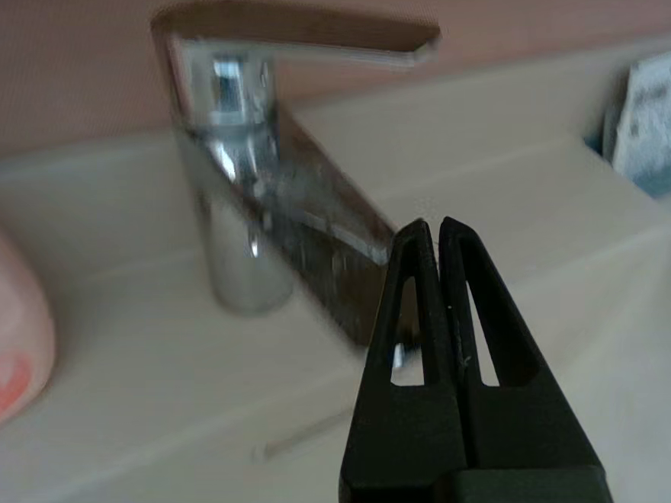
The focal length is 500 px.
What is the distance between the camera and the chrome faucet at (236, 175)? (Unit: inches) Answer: Approximately 8.5 in.
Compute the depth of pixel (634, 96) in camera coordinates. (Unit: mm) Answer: Pixel (634, 96) sits about 370 mm away.
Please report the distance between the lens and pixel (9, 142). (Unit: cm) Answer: Its depth is about 25.1 cm.
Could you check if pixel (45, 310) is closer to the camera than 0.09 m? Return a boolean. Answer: False
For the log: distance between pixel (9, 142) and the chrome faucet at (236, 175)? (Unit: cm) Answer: About 11.9 cm, straight-line.
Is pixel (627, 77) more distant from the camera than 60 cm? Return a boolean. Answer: False
